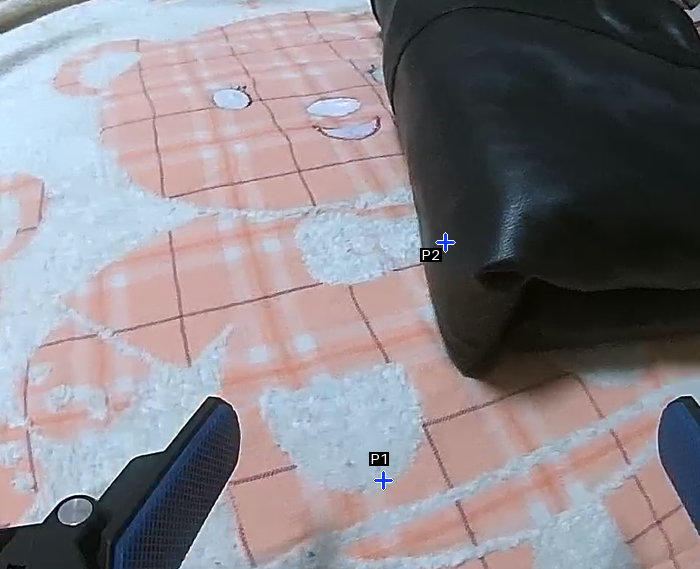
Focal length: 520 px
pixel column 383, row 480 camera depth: 7 inches
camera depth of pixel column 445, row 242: 7 inches
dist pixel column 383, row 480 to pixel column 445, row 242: 4 inches
